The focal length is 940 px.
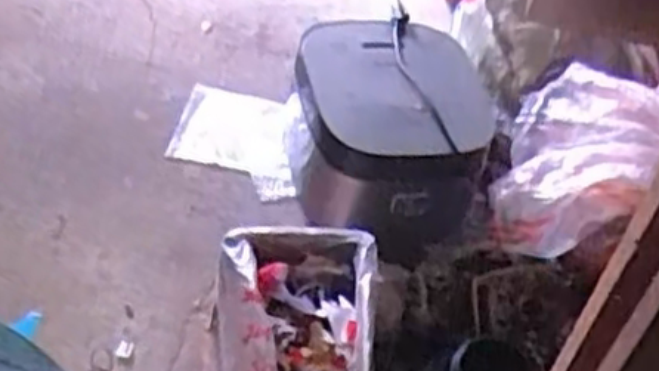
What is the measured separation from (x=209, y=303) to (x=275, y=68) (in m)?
0.50

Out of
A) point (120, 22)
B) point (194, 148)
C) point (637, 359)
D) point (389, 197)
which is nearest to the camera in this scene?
point (637, 359)

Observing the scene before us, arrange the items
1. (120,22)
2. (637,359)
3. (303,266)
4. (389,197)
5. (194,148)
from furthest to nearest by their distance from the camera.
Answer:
1. (120,22)
2. (194,148)
3. (389,197)
4. (303,266)
5. (637,359)

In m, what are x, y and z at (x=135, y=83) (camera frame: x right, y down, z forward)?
(-0.312, -0.164, 1.496)

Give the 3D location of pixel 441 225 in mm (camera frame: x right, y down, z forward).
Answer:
(151, 54, 1280)

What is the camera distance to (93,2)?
5.325 ft

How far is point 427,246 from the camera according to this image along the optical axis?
4.248ft

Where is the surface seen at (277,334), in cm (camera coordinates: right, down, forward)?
(-5.9, 16.8, 106.2)

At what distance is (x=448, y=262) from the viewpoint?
1291 mm

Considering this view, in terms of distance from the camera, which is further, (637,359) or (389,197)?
(389,197)

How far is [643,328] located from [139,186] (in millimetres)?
806

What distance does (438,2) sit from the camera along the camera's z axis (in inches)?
67.97

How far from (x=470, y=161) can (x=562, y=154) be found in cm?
11.8

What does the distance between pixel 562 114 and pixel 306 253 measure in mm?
398

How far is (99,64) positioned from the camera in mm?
1542

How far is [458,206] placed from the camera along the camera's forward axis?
1261 millimetres

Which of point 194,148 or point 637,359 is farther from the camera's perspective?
point 194,148

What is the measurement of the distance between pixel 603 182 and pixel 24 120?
2.822 feet

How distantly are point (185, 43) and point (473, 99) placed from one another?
53.3cm

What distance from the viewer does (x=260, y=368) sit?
102.7cm

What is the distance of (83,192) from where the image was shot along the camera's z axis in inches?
53.97

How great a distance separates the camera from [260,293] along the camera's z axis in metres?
1.08

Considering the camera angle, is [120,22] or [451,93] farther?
[120,22]
